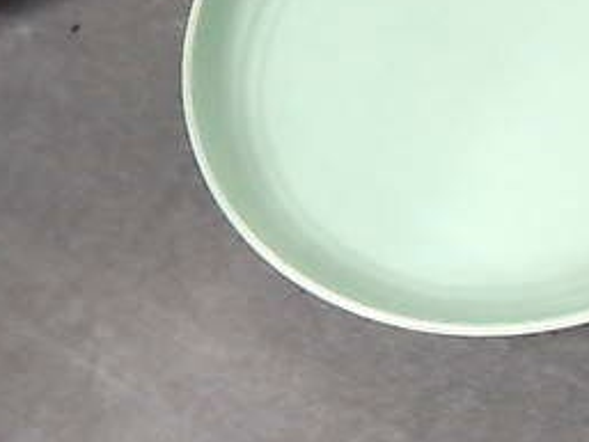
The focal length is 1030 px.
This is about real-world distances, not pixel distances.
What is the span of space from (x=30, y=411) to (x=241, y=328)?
0.255 feet

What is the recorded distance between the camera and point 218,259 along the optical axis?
0.349 meters

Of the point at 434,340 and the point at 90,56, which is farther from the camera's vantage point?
the point at 90,56

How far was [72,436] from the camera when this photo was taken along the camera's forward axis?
336mm

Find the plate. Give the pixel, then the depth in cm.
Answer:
(516,35), 35.1 cm

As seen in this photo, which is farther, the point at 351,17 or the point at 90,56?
the point at 90,56

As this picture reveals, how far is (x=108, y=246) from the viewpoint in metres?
0.360

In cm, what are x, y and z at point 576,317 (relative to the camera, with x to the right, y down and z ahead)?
(7.8, 2.7, 29.1)

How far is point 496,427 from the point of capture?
0.307m

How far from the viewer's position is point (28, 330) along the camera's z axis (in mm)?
355

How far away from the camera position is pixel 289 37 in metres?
0.367

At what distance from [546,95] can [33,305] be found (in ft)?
0.614

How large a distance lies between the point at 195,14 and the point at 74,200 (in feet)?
0.259

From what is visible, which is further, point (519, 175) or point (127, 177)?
point (127, 177)

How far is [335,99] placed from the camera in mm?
356

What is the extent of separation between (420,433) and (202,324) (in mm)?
81

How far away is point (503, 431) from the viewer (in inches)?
12.06

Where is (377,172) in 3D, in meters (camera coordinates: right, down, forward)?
(0.027, -0.016, 0.343)
